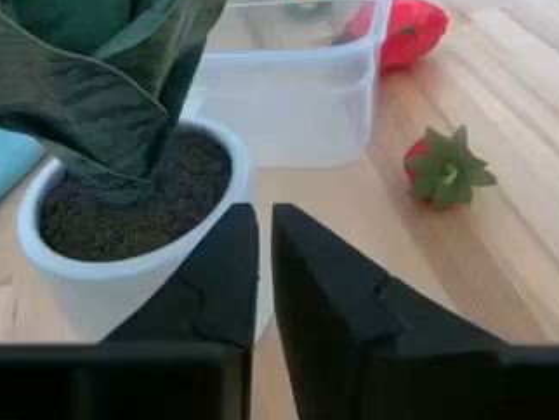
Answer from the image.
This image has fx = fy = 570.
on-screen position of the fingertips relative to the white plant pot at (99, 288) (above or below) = above
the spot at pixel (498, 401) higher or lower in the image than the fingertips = lower
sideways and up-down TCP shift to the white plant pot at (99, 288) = left 5.0 cm, down 6.4 cm
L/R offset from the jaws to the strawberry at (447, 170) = right 10.0 cm
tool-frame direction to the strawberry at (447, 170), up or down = down
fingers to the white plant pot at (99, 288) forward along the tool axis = 6.6 cm
